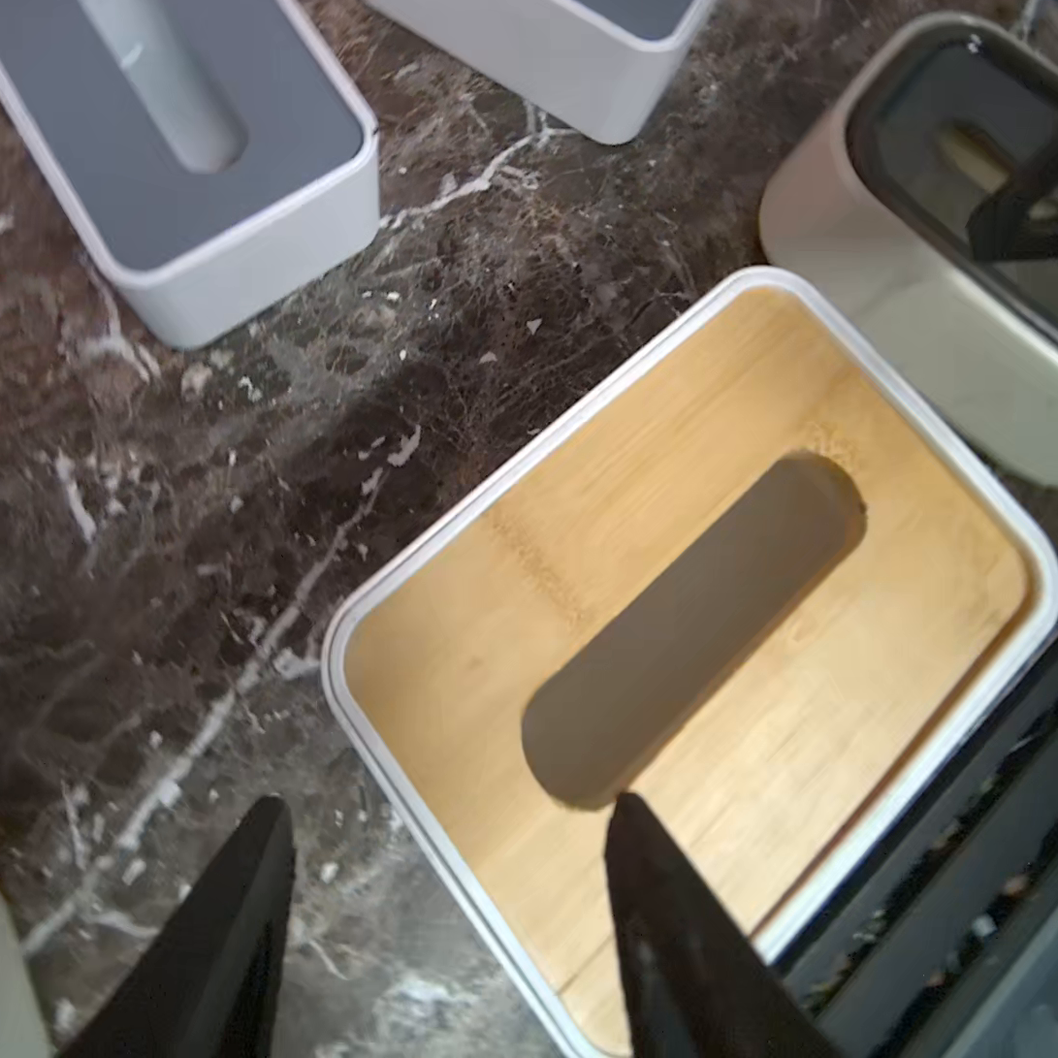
- the bamboo-lidded box @ (731, 603) size along longest axis: 180 millimeters.
